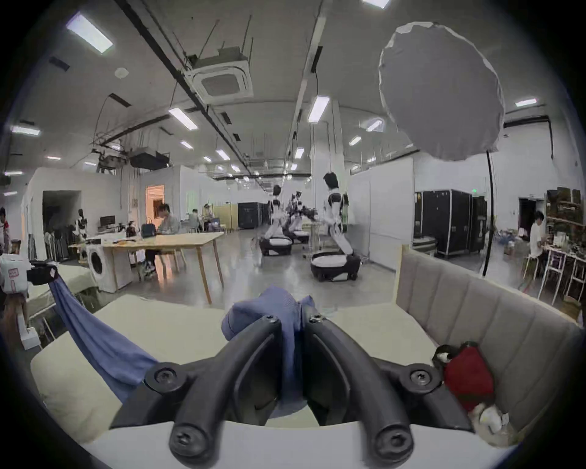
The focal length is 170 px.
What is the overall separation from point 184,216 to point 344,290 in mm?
6578

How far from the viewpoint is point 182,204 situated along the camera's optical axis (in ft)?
19.41

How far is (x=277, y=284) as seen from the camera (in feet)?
7.68

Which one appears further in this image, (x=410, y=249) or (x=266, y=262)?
(x=266, y=262)

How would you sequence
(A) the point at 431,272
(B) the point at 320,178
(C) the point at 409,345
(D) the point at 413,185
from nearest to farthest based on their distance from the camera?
(C) the point at 409,345, (A) the point at 431,272, (D) the point at 413,185, (B) the point at 320,178

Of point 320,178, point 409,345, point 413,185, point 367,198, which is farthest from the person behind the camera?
point 320,178

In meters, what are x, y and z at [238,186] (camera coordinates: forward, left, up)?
(7.388, 2.446, 2.188)

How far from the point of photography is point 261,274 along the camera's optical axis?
276.3 centimetres

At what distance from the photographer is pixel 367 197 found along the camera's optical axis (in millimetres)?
2975

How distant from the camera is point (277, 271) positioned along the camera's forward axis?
2.87 metres

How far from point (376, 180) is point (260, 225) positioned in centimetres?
554.4

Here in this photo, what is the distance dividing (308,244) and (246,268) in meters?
2.20

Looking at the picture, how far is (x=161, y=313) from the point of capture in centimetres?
78.6

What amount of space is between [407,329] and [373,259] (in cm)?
244.3

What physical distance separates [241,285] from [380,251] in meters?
2.31

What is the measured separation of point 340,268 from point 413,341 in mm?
1703

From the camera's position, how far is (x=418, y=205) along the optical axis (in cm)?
345.7

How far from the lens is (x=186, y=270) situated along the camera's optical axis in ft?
9.18

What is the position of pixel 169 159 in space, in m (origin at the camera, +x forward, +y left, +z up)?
(5.532, 5.114, 3.112)

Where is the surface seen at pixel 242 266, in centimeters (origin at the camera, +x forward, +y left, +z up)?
(314.4, 94.6, -59.3)

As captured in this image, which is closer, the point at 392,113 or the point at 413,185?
the point at 392,113

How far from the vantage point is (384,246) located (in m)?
2.63
